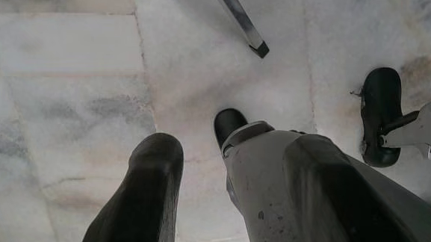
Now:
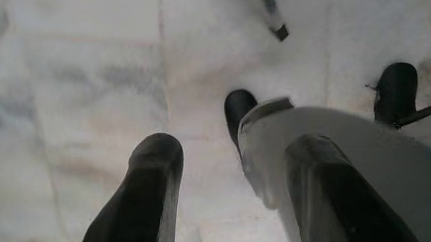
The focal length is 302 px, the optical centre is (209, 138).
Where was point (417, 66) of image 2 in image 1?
[399, 69]
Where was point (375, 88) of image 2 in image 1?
[359, 94]
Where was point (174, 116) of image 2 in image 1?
hidden
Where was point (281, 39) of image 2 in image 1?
[262, 56]
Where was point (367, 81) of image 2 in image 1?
[351, 88]
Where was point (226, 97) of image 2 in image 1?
[215, 117]
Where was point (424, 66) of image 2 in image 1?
[406, 69]
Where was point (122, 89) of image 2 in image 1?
[110, 120]
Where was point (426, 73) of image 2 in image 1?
[408, 76]
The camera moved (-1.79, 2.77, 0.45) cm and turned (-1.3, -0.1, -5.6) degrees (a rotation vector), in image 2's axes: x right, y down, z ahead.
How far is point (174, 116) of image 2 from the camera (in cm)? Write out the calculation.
Same point in image 1: hidden, so can't triangulate
Depth ~ 59.3 cm
